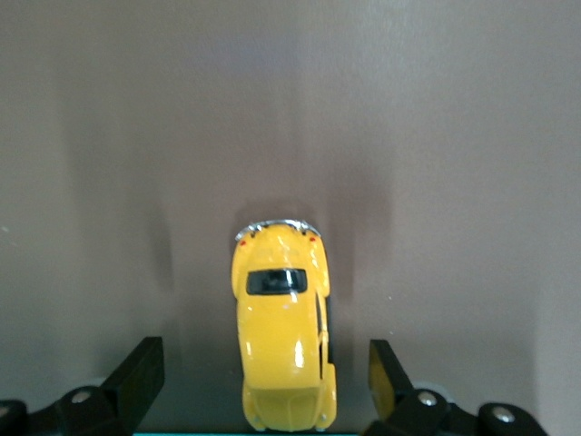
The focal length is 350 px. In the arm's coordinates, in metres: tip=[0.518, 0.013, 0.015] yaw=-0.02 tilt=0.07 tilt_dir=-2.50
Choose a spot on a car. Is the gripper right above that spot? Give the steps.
Car: pixel (284, 336)
Going straight down, the gripper lands at: (269, 347)
Error right in the image ≈ 0.008 m
Error up in the image ≈ 0.014 m
Image right, in the arm's axes = (cos(yaw), sin(yaw)) = (cos(-0.02), sin(-0.02)) = (1.000, -0.020)
Image up, in the arm's axes = (-sin(yaw), cos(yaw)) = (0.020, 1.000)
Move = error right × image right + error up × image up = 0.008 × (1.000, -0.020) + 0.014 × (0.020, 1.000) = (0.008, 0.014) m
Target = tip + move = (0.518, 0.013) + (0.008, 0.014) = (0.526, 0.027) m
Distance to move = √(0.008² + 0.014²) = 0.016 m
Lined up (within 0.02 m)? 0.016 < 0.02, so yes
